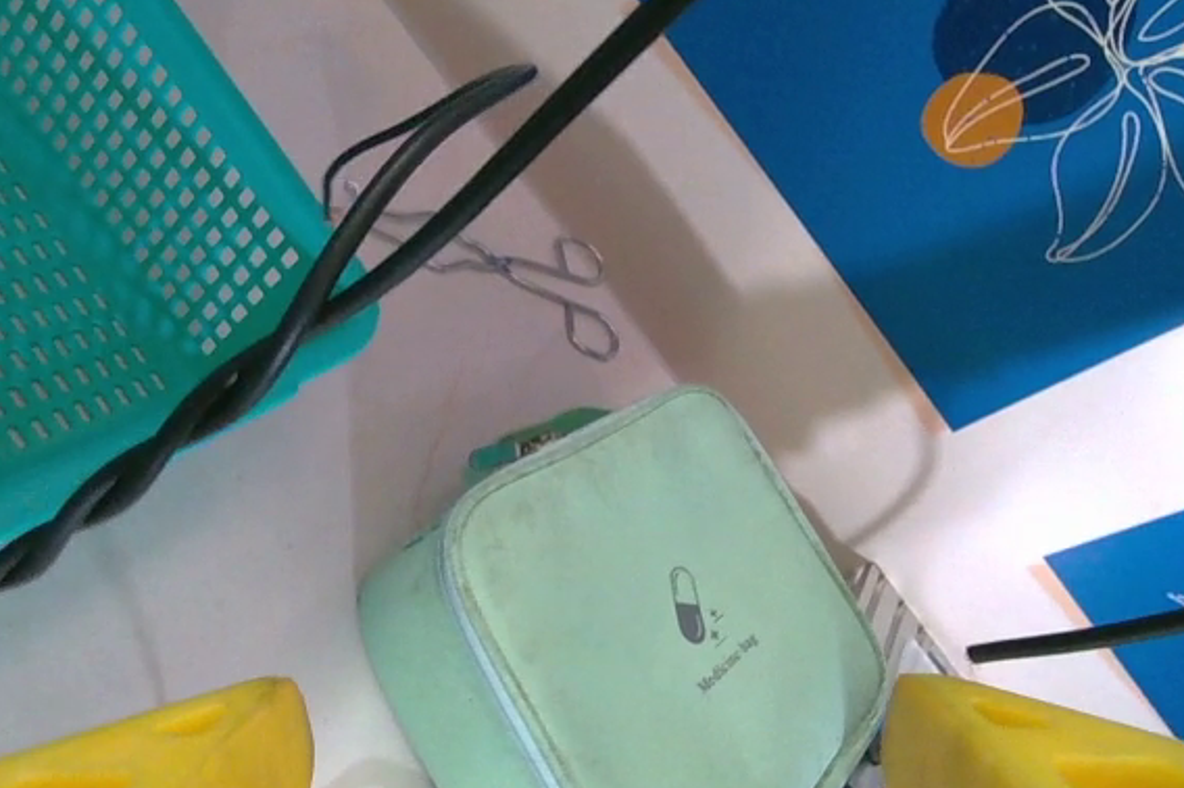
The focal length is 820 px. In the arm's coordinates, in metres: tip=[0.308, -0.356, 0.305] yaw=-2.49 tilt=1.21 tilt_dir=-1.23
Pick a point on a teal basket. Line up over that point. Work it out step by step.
Teal basket: pixel (119, 228)
Spot straight below the gripper: below the image
Gap right in the image ≈ -0.075 m
Gap up in the image ≈ 0.268 m
Image right, in the arm's axes = (cos(yaw), sin(yaw)) = (cos(-2.49), sin(-2.49)) = (-0.795, -0.606)
Image up, in the arm's axes = (-sin(yaw), cos(yaw)) = (0.606, -0.795)
Move = gap right × image right + gap up × image up = -0.075 × (-0.795, -0.606) + 0.268 × (0.606, -0.795) = (0.222, -0.168) m
New position = tip + move = (0.308, -0.356) + (0.222, -0.168) = (0.530, -0.524) m
Distance to move = √(0.222² + (-0.168)²) = 0.278 m
Lined up to begin with (within 0.02 m)? 0.278 ≥ 0.02, so no
